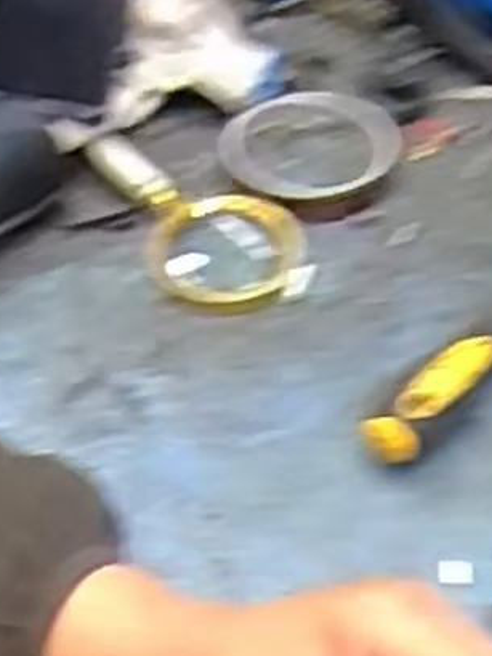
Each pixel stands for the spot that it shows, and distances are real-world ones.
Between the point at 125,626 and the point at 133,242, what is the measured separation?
0.288 m

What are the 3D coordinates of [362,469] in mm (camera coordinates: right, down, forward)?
(50, 60, 536)

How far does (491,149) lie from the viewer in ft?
2.304

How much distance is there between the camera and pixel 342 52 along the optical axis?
2.515 feet

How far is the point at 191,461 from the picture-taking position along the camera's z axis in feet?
1.754

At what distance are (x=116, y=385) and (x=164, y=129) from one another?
194 millimetres

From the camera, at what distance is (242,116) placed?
0.704 m

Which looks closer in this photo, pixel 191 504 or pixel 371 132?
pixel 191 504

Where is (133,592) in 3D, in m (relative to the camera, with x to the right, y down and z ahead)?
(-0.036, 0.085, 0.395)

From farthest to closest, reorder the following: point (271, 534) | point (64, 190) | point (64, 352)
1. point (64, 190)
2. point (64, 352)
3. point (271, 534)

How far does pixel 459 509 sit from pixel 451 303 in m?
0.119

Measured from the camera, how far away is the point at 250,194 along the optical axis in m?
0.651

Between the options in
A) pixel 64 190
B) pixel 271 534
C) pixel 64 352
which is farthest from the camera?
pixel 64 190

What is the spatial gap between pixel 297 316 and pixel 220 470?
0.105 metres

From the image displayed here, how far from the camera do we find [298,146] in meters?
0.698

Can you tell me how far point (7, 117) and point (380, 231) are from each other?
193 mm

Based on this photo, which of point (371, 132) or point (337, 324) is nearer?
point (337, 324)

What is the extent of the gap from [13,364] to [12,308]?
0.035 meters

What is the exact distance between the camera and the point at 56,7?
159.5 cm

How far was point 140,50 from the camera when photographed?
0.712 meters

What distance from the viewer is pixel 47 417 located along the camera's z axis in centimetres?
55.7

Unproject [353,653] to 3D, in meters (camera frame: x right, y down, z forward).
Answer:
(0.030, 0.089, 0.337)
